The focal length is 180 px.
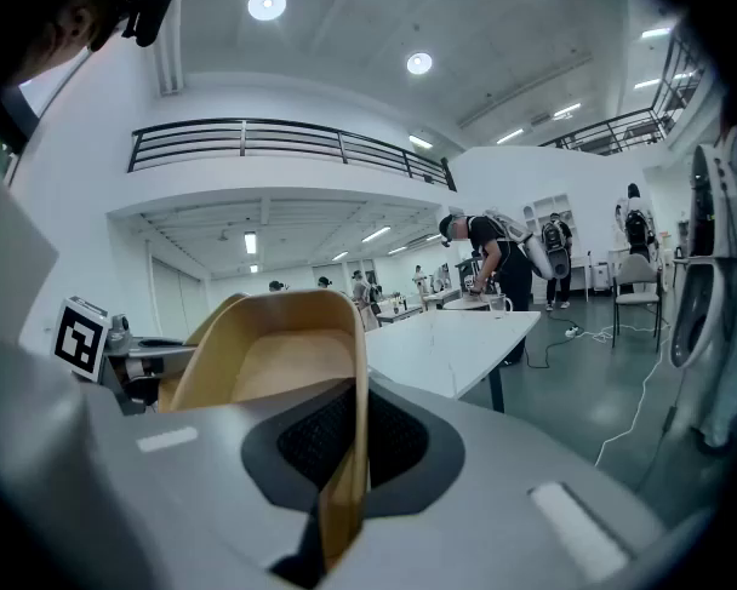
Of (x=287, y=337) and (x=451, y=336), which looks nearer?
(x=287, y=337)

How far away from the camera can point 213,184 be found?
1410 millimetres

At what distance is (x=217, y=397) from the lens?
0.457 feet

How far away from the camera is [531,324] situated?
1.824 feet

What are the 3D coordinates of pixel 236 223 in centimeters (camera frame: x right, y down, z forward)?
(-233.5, -127.3, 270.5)

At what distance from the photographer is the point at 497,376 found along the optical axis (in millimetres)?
700

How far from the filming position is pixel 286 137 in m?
2.000

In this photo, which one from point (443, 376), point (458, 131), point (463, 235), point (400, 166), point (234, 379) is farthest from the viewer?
point (458, 131)

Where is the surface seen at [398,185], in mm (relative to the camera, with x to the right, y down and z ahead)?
(514, -1848, 2824)

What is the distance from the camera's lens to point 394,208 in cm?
396.1

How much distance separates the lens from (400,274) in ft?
22.772

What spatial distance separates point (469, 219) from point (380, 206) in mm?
2605

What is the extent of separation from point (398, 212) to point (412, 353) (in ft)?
14.034

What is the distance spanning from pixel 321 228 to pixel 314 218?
0.562 meters

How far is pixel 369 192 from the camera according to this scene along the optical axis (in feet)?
8.194

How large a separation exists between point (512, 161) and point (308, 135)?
389.3 centimetres

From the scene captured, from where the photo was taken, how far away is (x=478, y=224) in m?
1.380

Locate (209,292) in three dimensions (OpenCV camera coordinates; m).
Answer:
(-5.203, -0.061, 4.840)

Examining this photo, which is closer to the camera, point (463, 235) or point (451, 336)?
point (451, 336)

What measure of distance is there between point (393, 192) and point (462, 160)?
2.604 meters

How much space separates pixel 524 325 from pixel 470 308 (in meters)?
0.825

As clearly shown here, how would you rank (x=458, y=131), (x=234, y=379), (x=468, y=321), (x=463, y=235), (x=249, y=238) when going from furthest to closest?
(x=458, y=131)
(x=249, y=238)
(x=463, y=235)
(x=468, y=321)
(x=234, y=379)

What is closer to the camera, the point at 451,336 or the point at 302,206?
the point at 451,336
